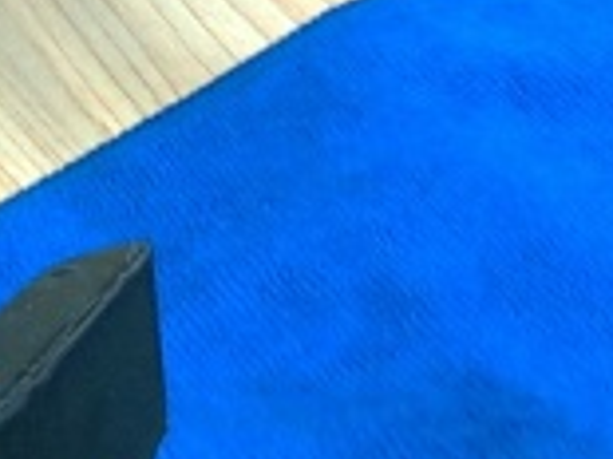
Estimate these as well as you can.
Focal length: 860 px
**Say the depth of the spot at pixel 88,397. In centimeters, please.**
About 8.3 centimeters.

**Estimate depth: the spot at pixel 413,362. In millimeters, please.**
162 millimeters, roughly.

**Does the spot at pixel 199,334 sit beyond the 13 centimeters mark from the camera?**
Yes

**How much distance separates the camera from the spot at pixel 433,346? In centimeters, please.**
Roughly 16.3 centimeters from the viewpoint.

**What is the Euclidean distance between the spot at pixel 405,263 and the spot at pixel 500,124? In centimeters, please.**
4.2 centimeters or so.

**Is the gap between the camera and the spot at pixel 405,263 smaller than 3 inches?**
No

